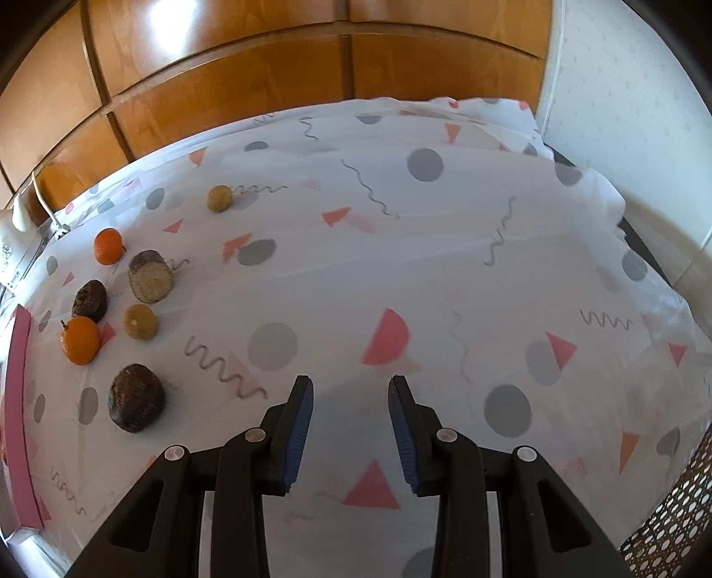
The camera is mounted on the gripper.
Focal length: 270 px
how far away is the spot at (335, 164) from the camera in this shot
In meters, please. About 0.226 m.
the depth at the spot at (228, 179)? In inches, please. About 10.1 in.
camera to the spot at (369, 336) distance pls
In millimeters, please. About 152 mm.
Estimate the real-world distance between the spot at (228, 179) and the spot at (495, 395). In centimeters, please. About 31.5 cm.
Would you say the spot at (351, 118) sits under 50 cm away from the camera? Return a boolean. True
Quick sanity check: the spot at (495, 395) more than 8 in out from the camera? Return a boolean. False
